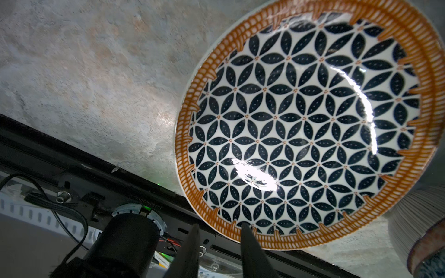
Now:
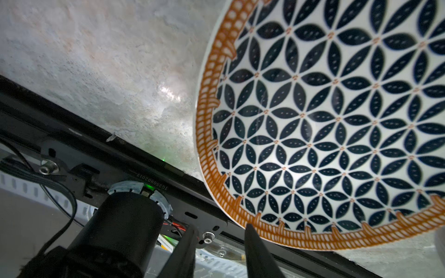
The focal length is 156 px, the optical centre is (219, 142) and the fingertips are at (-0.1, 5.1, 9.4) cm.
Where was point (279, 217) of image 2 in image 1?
[252, 224]
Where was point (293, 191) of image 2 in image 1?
[262, 201]
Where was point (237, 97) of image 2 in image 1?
[206, 133]
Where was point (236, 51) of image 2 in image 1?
[199, 106]
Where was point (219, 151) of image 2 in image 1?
[196, 172]
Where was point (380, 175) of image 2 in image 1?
[327, 183]
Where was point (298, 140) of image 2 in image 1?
[258, 160]
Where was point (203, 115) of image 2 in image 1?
[180, 148]
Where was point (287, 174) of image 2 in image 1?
[256, 187]
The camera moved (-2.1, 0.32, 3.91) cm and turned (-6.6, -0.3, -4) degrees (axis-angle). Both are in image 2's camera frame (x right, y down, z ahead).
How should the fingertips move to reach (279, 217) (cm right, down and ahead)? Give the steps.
In image 1: (252, 224)
Lens distortion: small
Without the rotation = (252, 224) rotated by (6.6, 0.3, 4) degrees = (246, 204)
Disparity in x = 246 - 279 = -33 px
Pixels from centre = 246 - 219 = 27 px
Depth = (focal length * move right - pixels from centre * move ahead) / disparity = (156 * (-2.1) - 27 * 3.91) / (-33) = (-327.6 - 105.57) / (-33) = -433.17 / (-33) = 13.1 cm
Right of the camera: about 5.1 cm
Down from the camera: about 6.0 cm
Offset = (right, down, depth) - fingertips = (5.1, 6.0, 13.1) - (-0.1, 5.1, 9.4) = (5.2, 0.9, 3.7) cm
Between the fingers? no
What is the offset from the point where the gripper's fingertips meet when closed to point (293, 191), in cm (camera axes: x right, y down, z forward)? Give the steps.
In image 1: (262, 201)
Lens distortion: small
Without the rotation = (262, 201) rotated by (6.6, 0.3, 4) degrees = (258, 184)
Disparity in x = 258 - 293 = -35 px
Pixels from centre = 258 - 219 = 39 px
Depth = (focal length * move right - pixels from centre * move ahead) / disparity = (156 * (-2.1) - 39 * 3.91) / (-35) = (-327.6 - 152.49) / (-35) = -480.09 / (-35) = 13.7 cm
Right of the camera: about 6.5 cm
Down from the camera: about 4.0 cm
Offset = (right, down, depth) - fingertips = (6.5, 4.0, 13.7) - (-0.1, 5.1, 9.4) = (6.6, -1.1, 4.3) cm
Between the fingers? no
